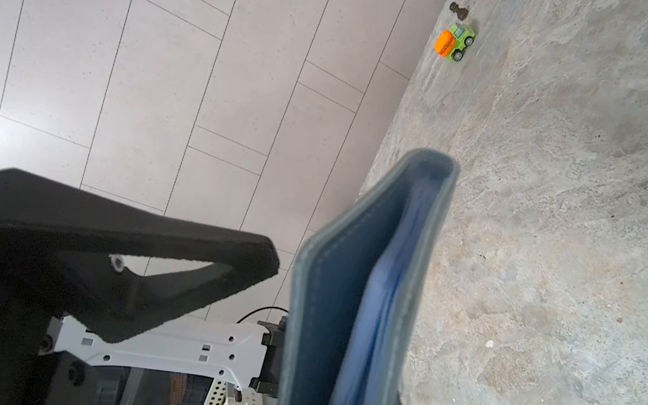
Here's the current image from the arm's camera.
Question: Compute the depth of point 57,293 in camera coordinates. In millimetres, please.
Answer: 127 millimetres

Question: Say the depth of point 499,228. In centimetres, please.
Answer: 37.1 centimetres

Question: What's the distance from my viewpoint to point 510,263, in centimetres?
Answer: 34.5 centimetres

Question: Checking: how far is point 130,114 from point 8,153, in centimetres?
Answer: 18.6 centimetres

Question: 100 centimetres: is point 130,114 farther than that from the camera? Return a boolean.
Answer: False

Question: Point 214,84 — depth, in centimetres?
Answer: 68.9 centimetres

